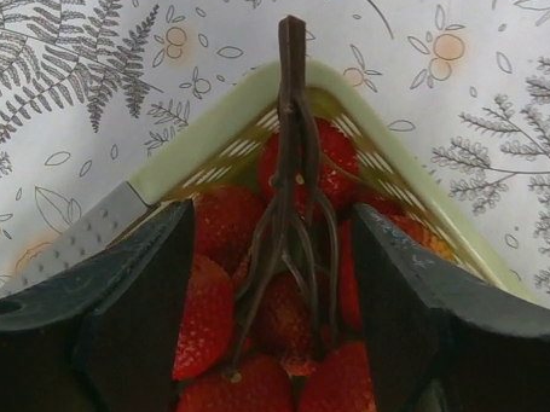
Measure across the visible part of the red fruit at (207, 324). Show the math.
Physical size ≈ 3.1 cm
Edge pixels: (198, 374), (218, 265)
Apparent size = √((218 − 198)² + (374 − 265)²) = 111 px
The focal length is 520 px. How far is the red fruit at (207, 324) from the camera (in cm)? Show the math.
Distance = focal length × physical size / apparent size = 520 × 3.1 / 111 = 14.5 cm
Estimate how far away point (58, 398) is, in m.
0.059
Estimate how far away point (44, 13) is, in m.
0.229
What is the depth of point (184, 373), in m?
0.145
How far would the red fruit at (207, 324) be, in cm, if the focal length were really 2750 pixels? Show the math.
Distance = focal length × physical size / apparent size = 2750 × 3.1 / 111 = 76.8 cm
